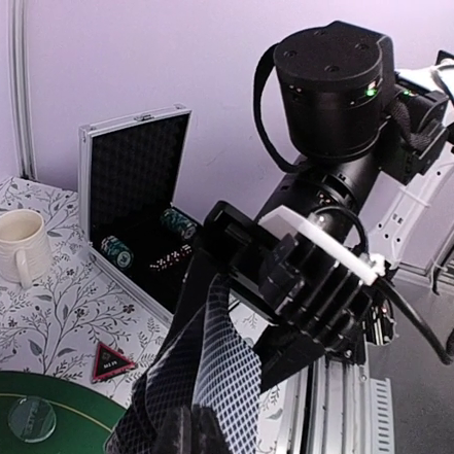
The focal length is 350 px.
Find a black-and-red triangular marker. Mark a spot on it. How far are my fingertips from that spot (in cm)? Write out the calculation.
Where the fingertips would meet: pixel (190, 420), depth: about 9.4 cm
Black-and-red triangular marker: pixel (111, 364), depth: about 43.8 cm
Ahead = object depth - fingertip depth = 43.8 - 9.4 = 34.4 cm
Right of the fingertips: about -10.4 cm
Down from the fingertips: about 11.0 cm
Distance = sqrt(ahead^2 + right^2 + down^2) = sqrt(34.4^2 + (-10.4)^2 + 11.0^2) = 37.6 cm
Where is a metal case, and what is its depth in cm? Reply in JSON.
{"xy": [91, 134], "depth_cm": 45.0}
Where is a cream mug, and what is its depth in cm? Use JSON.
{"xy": [22, 249], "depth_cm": 48.9}
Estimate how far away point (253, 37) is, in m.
0.540
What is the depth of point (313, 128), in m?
0.169
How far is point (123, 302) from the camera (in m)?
0.537
